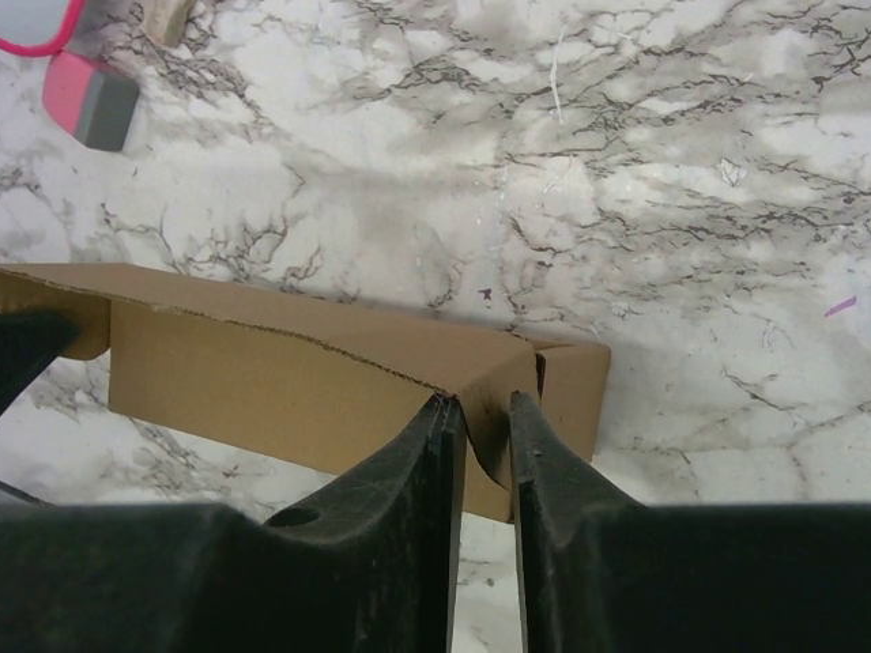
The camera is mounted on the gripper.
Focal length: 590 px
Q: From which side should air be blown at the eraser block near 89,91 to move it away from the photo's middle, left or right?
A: right
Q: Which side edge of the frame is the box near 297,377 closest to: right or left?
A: left
